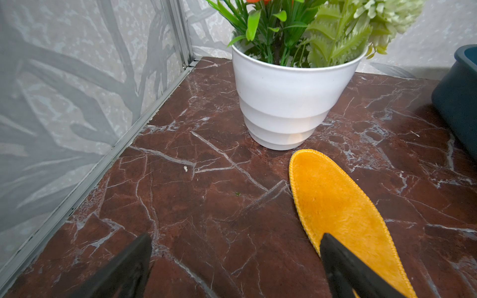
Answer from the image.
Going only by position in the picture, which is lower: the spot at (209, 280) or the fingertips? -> In the picture, the spot at (209, 280) appears lower than the fingertips.
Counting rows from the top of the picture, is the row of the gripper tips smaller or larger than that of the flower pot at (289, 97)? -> The row number is larger for the gripper tips.
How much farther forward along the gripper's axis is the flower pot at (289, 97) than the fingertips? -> 0.086 m more.
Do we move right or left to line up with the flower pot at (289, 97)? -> Right for the flower pot at (289, 97).
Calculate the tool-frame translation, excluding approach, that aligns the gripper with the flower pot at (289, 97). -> You'd move 0.045 m to the right and 0.059 m up.
